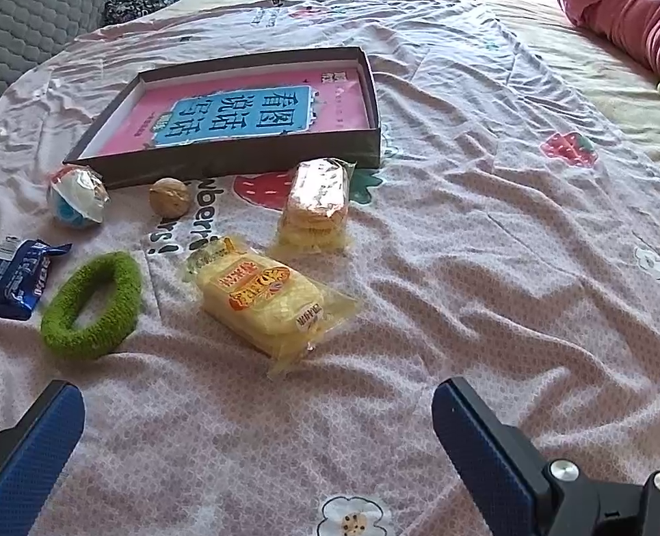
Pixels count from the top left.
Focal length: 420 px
Depth ordering question: the spot at pixel x=529, y=162 in front of the spot at pixel x=359, y=66 relative to the camera? Return a boolean. true
Depth ordering question: the spot at pixel x=62, y=279 in front of the spot at pixel x=195, y=269 relative to the camera? Return a boolean. false
Depth ordering question: the spot at pixel x=297, y=70 in front of the spot at pixel x=424, y=5 relative to the camera? Return a boolean. true
The spot at pixel x=436, y=306 — depth? Reply in plain English. Close to 22.6cm.
